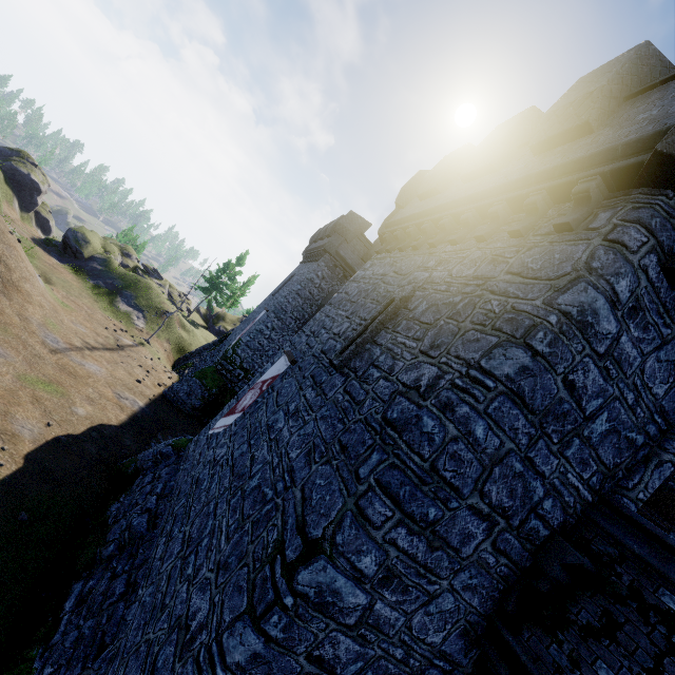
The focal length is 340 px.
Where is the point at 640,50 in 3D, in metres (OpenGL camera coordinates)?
(5.37, 5.09, -5.97)

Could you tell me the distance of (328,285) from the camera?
2372 cm

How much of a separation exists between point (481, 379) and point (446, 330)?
147 cm

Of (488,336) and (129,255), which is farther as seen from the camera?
(129,255)

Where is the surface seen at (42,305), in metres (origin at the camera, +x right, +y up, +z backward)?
(-16.40, 1.79, -18.78)

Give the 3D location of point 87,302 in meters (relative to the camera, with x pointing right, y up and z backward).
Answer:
(-19.33, 2.73, -26.05)

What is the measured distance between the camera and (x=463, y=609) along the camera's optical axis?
4.91 metres

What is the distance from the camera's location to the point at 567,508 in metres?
5.08

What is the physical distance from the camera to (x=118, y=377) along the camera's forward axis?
18.7m

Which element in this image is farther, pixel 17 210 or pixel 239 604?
pixel 17 210

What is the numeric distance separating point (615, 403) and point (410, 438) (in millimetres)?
3099

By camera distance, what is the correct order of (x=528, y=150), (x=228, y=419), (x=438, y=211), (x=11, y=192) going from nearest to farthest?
(x=528, y=150) → (x=438, y=211) → (x=228, y=419) → (x=11, y=192)

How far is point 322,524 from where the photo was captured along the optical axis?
4566mm

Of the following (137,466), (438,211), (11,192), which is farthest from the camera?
(11,192)

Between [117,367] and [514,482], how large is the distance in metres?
21.7

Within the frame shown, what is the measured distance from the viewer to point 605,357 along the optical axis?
185 inches

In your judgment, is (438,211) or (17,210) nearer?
(438,211)

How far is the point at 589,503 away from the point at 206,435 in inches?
436

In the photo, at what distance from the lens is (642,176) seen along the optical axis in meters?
4.70

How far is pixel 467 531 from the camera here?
464cm

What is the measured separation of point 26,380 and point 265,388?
1049 cm

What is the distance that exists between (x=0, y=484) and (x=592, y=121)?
16.5 metres

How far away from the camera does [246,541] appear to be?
18.2ft
